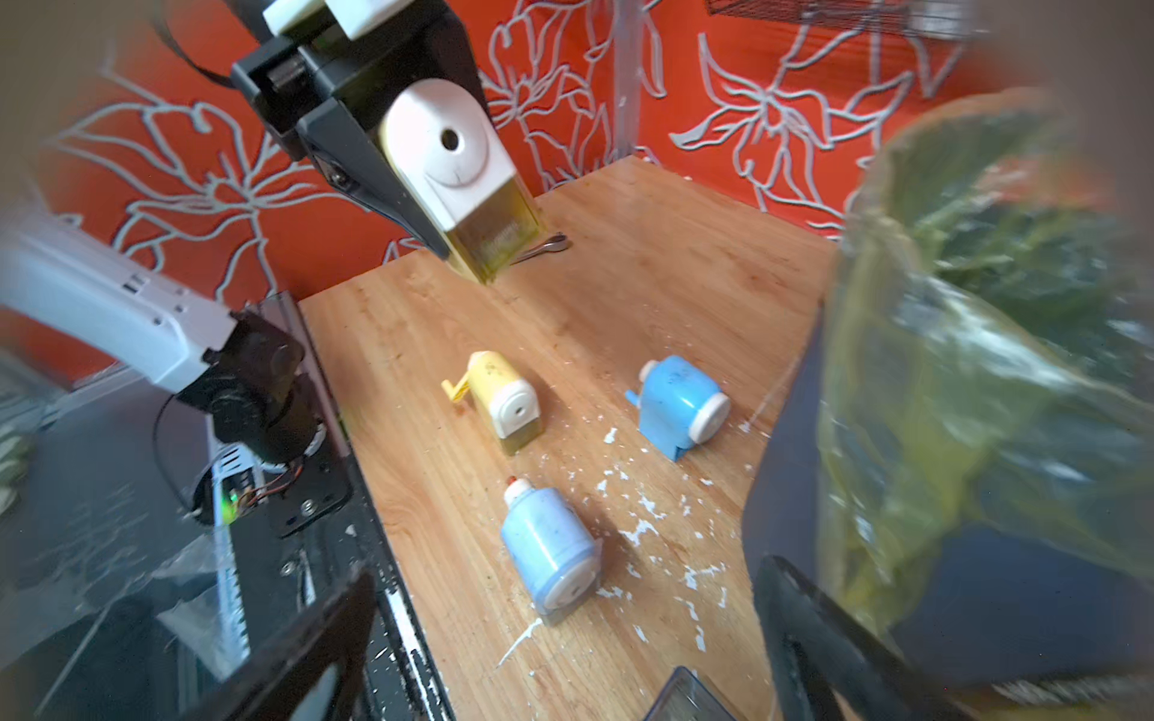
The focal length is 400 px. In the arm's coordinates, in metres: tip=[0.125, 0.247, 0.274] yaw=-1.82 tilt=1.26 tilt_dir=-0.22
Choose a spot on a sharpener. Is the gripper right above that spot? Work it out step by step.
Sharpener: pixel (448, 157)
Where the gripper would land: below the picture
Offset right in the picture ≈ -0.050 m
Offset up in the picture ≈ 0.147 m
Picture right, in the arm's axes = (cos(yaw), sin(yaw)) = (cos(-1.82), sin(-1.82)) = (-0.247, -0.969)
Picture up, in the arm's axes = (-sin(yaw), cos(yaw)) = (0.969, -0.247)
Move = offset right × picture right + offset up × picture up = -0.050 × (-0.247, -0.969) + 0.147 × (0.969, -0.247) = (0.155, 0.012) m
Goal = tip + move = (0.125, 0.247) + (0.155, 0.012) = (0.280, 0.259) m
Distance to move = √(0.155² + 0.012²) = 0.155 m
Lined up (within 0.02 m)? 0.155 ≥ 0.02, so no
